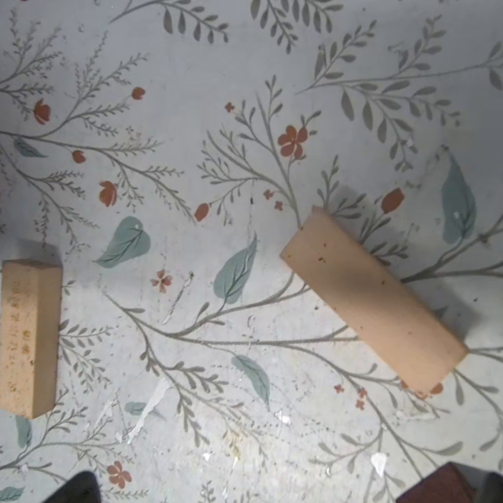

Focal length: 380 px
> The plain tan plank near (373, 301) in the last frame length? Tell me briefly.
Best guess, 75 millimetres.
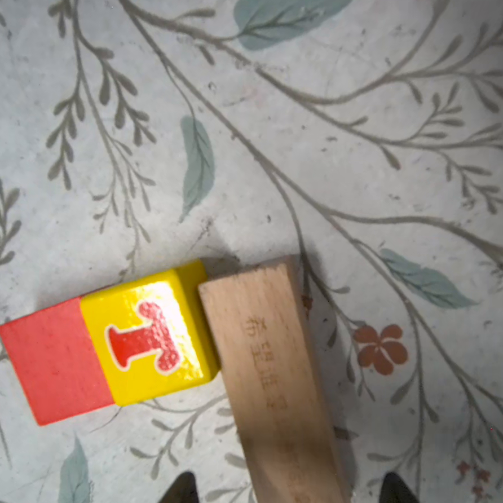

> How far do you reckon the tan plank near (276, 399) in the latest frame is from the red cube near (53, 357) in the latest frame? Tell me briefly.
About 64 millimetres, straight-line.
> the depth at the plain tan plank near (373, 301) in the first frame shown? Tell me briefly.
About 144 millimetres from the camera.
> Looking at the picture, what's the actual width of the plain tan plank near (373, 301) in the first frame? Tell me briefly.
25 millimetres, roughly.
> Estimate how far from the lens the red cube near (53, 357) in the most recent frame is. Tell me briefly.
About 107 millimetres from the camera.
